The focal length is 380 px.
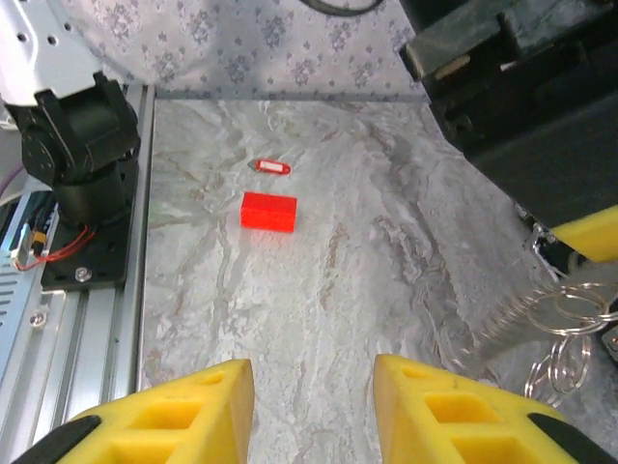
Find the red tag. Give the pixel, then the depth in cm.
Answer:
(272,166), 50.9 cm

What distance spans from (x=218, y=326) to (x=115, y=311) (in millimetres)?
94

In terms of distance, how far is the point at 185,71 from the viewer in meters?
0.627

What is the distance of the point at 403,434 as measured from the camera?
0.227 feet

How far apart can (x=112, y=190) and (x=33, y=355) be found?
15.9 centimetres

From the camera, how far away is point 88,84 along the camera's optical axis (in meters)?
0.302

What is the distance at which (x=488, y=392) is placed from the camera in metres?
0.070

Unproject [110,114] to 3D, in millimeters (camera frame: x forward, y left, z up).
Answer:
(320, 171, 101)

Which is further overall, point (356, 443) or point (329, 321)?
point (329, 321)

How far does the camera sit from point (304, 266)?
402mm

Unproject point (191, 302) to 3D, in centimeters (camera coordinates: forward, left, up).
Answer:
(35.3, 11.1, -6.5)

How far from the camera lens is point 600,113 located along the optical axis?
0.102 m

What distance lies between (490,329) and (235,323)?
0.831 ft

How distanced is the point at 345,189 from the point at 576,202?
0.393 metres

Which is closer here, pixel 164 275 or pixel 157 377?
pixel 157 377

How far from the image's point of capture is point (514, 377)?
0.345 m

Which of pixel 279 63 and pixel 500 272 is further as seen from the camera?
pixel 279 63

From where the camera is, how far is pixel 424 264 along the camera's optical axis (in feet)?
1.407
